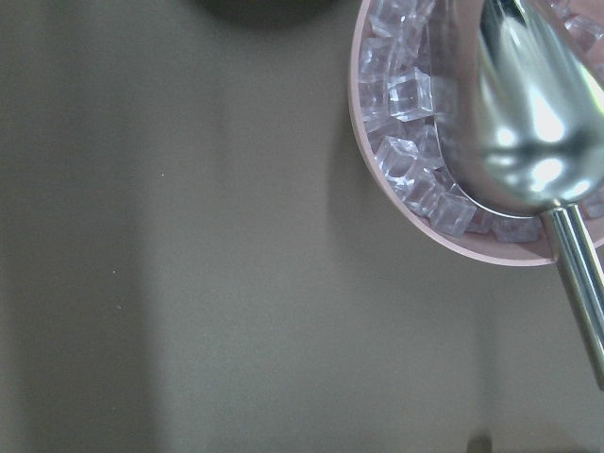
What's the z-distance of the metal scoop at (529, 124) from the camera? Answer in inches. 8.8 inches.
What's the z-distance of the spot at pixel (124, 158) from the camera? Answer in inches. 11.5 inches.
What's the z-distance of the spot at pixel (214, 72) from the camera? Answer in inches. 11.5 inches.
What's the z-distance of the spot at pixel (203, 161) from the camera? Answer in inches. 11.8 inches.
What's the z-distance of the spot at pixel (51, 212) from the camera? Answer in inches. 11.4 inches.
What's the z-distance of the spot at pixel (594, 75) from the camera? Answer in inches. 8.8 inches.
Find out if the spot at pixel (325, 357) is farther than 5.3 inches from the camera Yes.
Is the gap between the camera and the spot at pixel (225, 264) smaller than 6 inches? No.
